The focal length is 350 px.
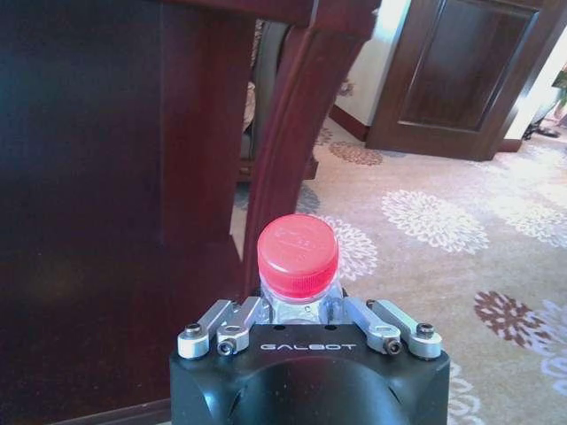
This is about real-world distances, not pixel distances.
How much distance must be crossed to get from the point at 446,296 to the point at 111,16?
42.45 inches

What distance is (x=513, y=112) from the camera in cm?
198.6

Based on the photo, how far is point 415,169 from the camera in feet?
5.956

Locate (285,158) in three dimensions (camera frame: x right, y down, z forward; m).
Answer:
(0.007, -0.072, 0.449)

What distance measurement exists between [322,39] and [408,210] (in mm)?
1225

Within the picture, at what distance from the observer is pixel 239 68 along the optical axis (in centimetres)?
73.1

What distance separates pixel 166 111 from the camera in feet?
2.404

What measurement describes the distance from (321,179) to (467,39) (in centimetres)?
105.5

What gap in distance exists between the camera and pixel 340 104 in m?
2.256

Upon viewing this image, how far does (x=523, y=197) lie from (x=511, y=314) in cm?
101.8

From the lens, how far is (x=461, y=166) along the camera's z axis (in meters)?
1.978

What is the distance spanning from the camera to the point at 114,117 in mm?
685

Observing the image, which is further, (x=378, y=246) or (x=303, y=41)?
(x=378, y=246)

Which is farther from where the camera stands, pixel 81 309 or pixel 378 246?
pixel 378 246

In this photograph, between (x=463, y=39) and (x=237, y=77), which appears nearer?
(x=237, y=77)

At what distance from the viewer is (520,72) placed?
1847mm

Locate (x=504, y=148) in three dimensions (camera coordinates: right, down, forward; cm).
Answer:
(155.8, -46.0, 238.7)
